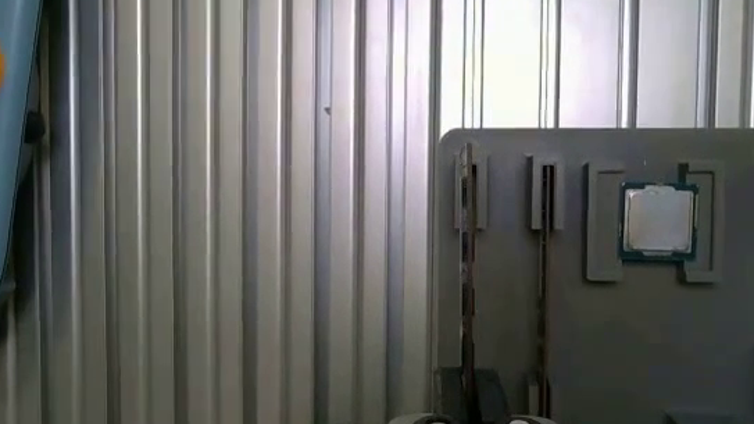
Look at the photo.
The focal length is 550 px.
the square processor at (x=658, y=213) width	0.034m
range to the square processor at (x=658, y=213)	0.260m
